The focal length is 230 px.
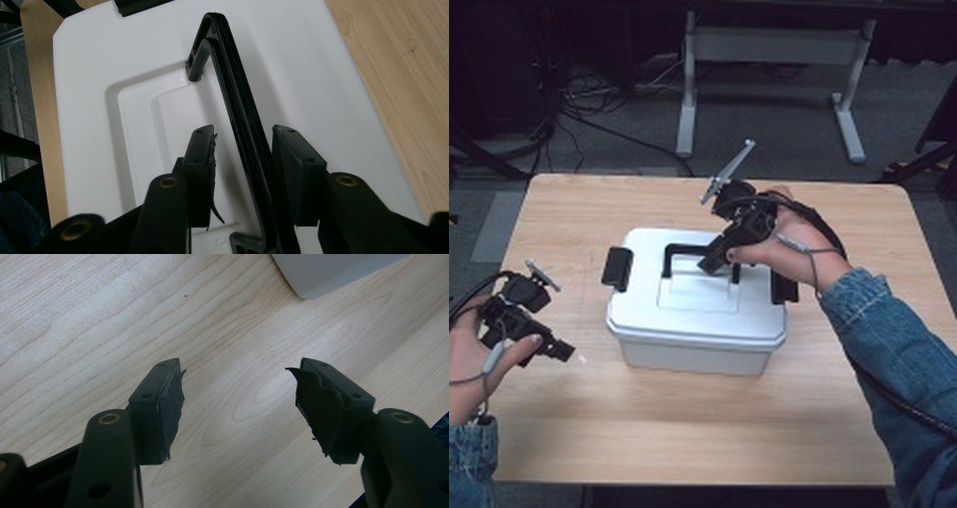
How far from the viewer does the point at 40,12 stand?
0.36 meters

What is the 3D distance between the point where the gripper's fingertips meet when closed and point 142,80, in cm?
12.2

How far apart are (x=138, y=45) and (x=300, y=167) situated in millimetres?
180

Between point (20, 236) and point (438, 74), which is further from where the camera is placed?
point (20, 236)

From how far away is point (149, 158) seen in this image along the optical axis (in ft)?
0.58

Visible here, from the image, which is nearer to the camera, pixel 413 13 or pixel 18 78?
pixel 413 13

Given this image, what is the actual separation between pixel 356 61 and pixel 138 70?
24.4 cm

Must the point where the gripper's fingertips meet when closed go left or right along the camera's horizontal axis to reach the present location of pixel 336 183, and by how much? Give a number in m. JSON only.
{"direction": "right", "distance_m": 0.024}

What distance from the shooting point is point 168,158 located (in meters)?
0.17

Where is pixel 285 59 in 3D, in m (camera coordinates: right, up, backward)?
(0.048, 0.053, -0.179)

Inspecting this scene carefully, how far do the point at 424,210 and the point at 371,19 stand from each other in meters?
0.22

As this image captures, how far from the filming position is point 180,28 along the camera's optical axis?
0.647ft

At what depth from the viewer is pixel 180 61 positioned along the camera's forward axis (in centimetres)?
19.0

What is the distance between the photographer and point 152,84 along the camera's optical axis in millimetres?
194

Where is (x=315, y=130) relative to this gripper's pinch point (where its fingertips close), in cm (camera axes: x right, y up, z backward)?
(5.7, 0.4, -5.2)

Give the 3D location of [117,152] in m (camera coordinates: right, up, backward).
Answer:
(-0.082, -0.020, -0.178)

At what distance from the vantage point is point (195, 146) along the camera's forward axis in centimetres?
8.5

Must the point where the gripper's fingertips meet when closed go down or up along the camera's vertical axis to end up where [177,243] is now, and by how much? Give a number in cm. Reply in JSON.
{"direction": "down", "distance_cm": 1.8}

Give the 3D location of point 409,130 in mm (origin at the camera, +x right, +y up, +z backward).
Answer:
(199, -4, -246)

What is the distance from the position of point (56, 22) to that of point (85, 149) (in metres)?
0.28

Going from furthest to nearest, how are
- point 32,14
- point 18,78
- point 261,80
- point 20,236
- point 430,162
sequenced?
point 18,78
point 32,14
point 20,236
point 430,162
point 261,80

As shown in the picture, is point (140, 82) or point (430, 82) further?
point (430, 82)

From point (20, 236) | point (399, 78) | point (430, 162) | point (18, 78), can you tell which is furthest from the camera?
point (18, 78)

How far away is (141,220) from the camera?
54mm

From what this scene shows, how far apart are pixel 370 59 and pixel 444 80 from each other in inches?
3.07

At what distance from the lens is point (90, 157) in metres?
0.18

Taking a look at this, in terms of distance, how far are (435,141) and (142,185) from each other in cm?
29.3
